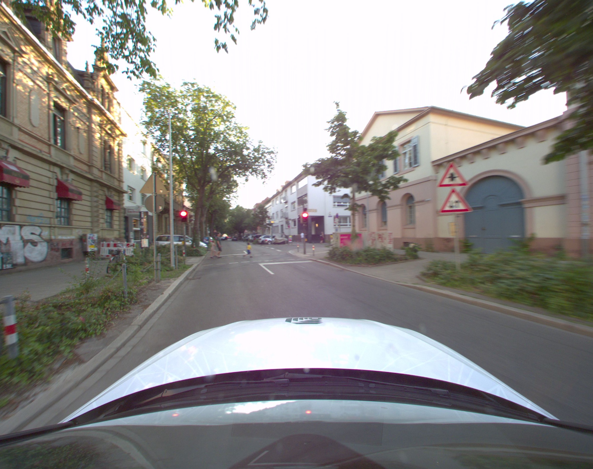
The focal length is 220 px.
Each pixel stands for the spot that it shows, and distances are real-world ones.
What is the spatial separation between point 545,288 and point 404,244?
12.0 meters

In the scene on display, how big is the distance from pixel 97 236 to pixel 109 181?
4645 millimetres

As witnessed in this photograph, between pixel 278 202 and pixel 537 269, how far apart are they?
4796 centimetres

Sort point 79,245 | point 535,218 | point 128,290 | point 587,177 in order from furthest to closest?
point 79,245, point 535,218, point 587,177, point 128,290

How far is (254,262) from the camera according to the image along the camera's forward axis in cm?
1279

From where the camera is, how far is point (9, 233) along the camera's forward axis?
8.60 metres

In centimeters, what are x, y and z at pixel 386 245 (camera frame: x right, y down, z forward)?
(525, 71, 1349)

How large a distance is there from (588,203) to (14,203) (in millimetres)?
21660

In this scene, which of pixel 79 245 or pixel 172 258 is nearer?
pixel 172 258

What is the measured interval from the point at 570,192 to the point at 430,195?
590 cm

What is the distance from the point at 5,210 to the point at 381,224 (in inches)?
816

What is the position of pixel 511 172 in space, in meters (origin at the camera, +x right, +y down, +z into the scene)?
(9.67, -2.76, 10.20)

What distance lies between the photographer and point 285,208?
4468cm

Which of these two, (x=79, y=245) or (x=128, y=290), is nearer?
(x=128, y=290)

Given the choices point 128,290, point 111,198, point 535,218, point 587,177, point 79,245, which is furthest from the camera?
point 111,198

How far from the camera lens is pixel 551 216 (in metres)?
8.99

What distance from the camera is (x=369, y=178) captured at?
31.6 ft

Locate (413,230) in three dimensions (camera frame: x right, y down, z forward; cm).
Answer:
(778, -17, 1530)

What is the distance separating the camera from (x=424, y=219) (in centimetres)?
1410

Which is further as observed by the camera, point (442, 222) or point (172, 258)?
point (442, 222)

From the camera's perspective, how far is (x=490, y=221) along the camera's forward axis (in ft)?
36.9

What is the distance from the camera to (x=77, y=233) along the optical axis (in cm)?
1267

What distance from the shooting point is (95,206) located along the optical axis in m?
14.2
